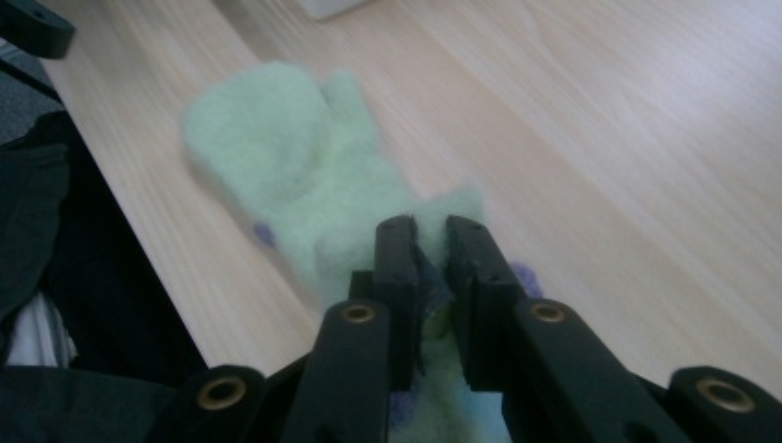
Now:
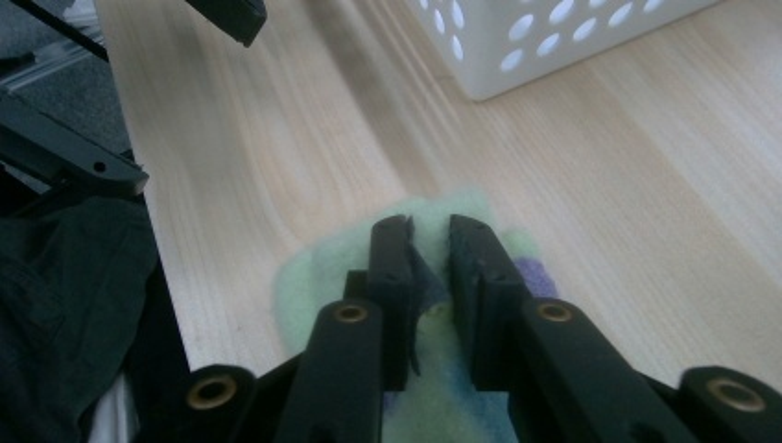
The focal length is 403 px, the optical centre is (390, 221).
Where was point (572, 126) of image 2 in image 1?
[385, 33]
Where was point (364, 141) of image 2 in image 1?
[243, 50]
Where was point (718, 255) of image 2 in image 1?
[474, 94]
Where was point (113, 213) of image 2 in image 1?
[14, 165]
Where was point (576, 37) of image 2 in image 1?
out of view
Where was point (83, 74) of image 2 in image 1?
out of view
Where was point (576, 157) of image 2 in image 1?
[388, 50]
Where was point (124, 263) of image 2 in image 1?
[33, 199]
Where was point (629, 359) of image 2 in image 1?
[427, 153]
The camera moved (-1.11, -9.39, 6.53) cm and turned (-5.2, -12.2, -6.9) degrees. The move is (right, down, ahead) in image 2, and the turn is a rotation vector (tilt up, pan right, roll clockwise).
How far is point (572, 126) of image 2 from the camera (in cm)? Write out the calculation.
Match in image 1: (385, 33)
Lens distortion: small
Without the rotation = (385, 33) rotated by (5.2, 12.2, 6.9) degrees = (501, -13)
Disparity in y = -13 − 126 = -139 px
Pixels from centre = -13 − 221 = -234 px
Depth = (focal length × move down − pixels from centre × move ahead) / disparity = (403 × (-9.39) − (-234) × 6.53) / (-139) = (-3784.17 − (-1528.02)) / (-139) = -2256.15 / (-139) = 16.2 cm
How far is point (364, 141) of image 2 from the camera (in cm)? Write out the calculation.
Match in image 1: (243, 50)
Lens distortion: small
Without the rotation = (243, 50) rotated by (5.2, 12.2, 6.9) degrees = (353, 3)
Disparity in y = 3 − 141 = -138 px
Pixels from centre = 3 − 221 = -218 px
Depth = (focal length × move down − pixels from centre × move ahead) / disparity = (403 × (-9.39) − (-218) × 6.53) / (-138) = (-3784.17 − (-1423.54)) / (-138) = -2360.63 / (-138) = 17.1 cm
